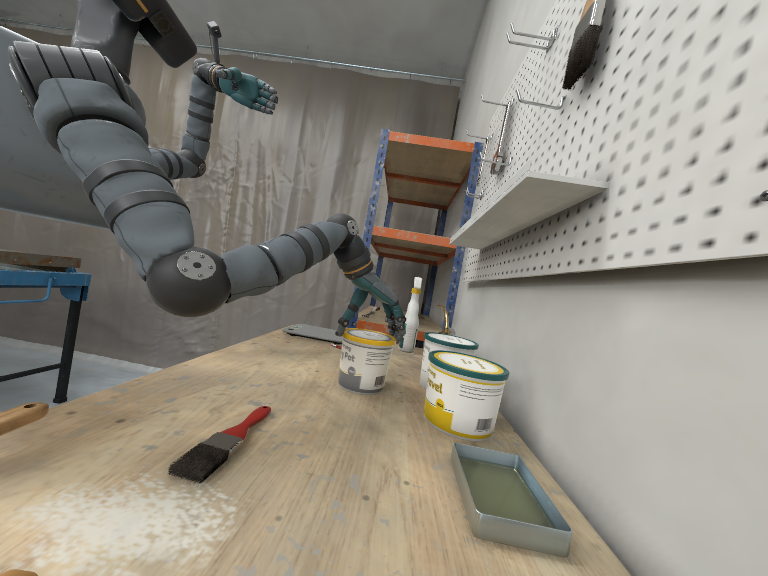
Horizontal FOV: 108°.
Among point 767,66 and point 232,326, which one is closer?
point 767,66

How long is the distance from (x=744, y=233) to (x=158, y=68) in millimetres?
3838

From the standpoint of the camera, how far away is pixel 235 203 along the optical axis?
2.504 metres

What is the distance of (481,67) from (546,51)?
1.331m

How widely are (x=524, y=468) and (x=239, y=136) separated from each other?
305.0cm

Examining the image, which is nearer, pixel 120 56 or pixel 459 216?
pixel 120 56

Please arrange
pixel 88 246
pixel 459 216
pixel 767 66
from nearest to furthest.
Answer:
pixel 767 66 → pixel 459 216 → pixel 88 246

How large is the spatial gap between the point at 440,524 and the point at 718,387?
0.259 m

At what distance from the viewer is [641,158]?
297mm

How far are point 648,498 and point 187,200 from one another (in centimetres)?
320.6

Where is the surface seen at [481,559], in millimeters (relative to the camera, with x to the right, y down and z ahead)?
(84, 234, 241)

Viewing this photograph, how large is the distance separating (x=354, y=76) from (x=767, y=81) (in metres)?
2.874

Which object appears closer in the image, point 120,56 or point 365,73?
point 120,56

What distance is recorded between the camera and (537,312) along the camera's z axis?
50.6 cm

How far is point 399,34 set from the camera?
7.278 ft

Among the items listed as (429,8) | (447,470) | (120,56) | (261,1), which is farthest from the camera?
(261,1)

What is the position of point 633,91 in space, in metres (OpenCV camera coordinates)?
(0.291, -0.229, 0.326)

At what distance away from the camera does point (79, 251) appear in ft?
8.576

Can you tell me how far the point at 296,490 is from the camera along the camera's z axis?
0.921ft

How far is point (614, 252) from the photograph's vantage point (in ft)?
1.023

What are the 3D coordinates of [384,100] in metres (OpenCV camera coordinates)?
(0.004, -1.650, 2.459)

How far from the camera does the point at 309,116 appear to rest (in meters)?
2.464

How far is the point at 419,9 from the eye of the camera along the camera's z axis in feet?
6.543
